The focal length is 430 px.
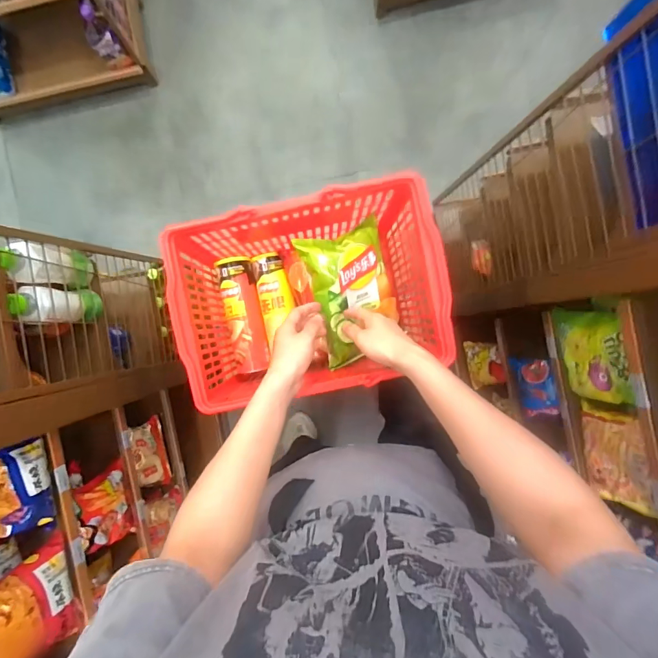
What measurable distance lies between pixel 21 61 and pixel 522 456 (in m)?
1.960

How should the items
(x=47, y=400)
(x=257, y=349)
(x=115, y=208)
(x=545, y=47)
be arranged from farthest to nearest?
(x=115, y=208)
(x=545, y=47)
(x=257, y=349)
(x=47, y=400)

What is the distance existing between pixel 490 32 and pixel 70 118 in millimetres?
1583

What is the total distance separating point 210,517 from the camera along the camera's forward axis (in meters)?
0.441

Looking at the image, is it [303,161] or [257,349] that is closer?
[257,349]

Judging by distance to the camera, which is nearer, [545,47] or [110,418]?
[110,418]

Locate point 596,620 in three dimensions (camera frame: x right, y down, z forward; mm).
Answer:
(172, 190, 280)

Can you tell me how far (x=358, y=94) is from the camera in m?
1.457

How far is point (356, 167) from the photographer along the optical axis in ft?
5.104

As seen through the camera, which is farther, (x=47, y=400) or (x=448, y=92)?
(x=448, y=92)

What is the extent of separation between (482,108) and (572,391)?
983 mm

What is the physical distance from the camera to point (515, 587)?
1.035 feet

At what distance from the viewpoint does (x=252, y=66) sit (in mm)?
1613

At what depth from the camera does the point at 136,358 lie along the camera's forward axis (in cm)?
97.9

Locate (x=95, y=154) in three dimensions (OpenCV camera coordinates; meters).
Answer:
(-0.877, -0.647, 1.611)

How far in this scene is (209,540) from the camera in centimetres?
42.3

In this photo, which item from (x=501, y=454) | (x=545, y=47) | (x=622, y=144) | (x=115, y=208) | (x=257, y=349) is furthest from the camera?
(x=115, y=208)

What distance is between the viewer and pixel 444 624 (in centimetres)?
26.8

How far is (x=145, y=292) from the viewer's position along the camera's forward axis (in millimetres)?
1022

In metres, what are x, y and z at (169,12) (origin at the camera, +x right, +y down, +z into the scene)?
(-0.591, -1.156, 1.631)

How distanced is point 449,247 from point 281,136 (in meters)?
0.739

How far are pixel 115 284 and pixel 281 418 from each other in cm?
56.8

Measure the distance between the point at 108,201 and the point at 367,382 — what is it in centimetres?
141.6
